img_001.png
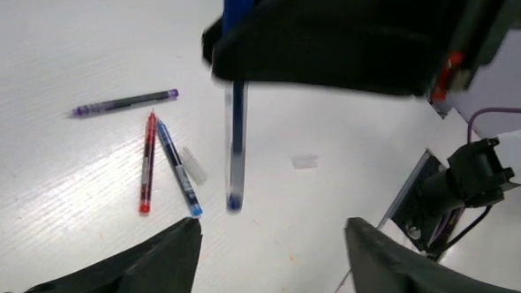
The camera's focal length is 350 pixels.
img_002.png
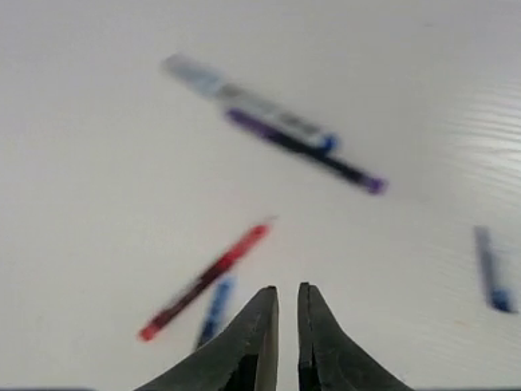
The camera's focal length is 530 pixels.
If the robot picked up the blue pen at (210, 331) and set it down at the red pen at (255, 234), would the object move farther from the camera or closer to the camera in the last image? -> farther
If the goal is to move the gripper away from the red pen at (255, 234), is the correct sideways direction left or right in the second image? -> right
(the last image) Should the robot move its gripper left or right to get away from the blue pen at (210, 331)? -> right
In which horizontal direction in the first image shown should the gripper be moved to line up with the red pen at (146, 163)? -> left
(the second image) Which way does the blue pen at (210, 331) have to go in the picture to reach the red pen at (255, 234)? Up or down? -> up
